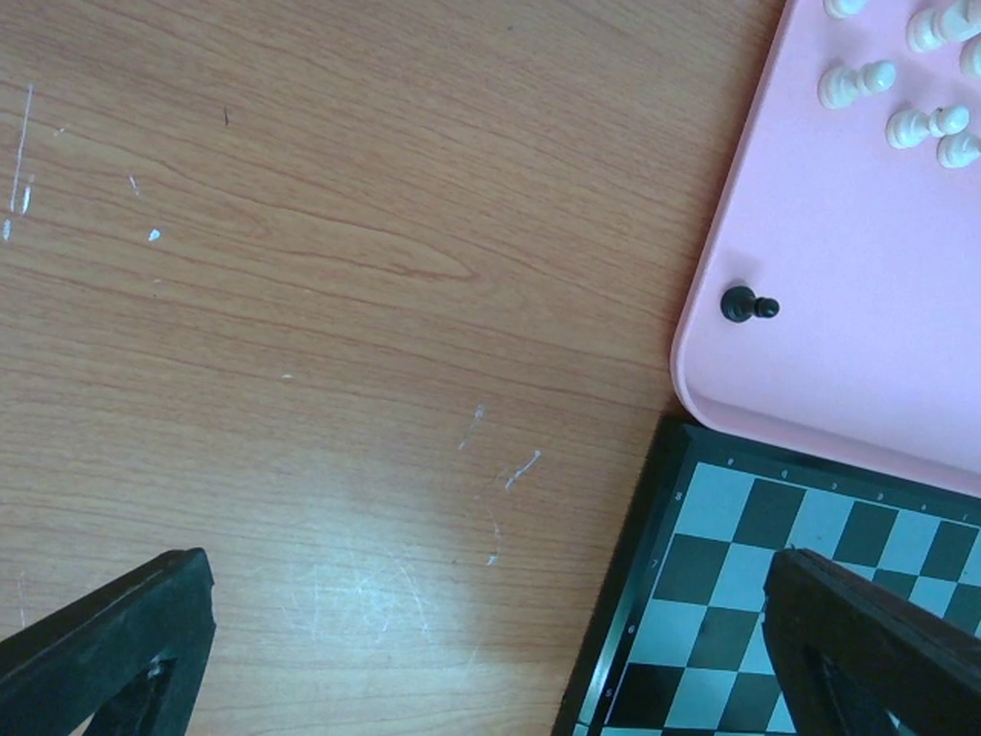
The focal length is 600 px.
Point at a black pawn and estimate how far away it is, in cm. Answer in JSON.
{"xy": [741, 305], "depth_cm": 25.2}
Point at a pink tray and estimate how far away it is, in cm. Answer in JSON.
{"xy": [843, 226], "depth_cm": 26.8}
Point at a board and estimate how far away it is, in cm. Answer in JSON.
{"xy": [672, 663], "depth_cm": 27.3}
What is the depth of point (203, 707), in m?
0.23
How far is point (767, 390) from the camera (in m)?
0.27
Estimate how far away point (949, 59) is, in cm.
26.5
